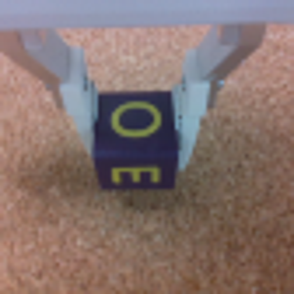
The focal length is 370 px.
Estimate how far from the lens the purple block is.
16.3 centimetres.

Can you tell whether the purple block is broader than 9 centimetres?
No.

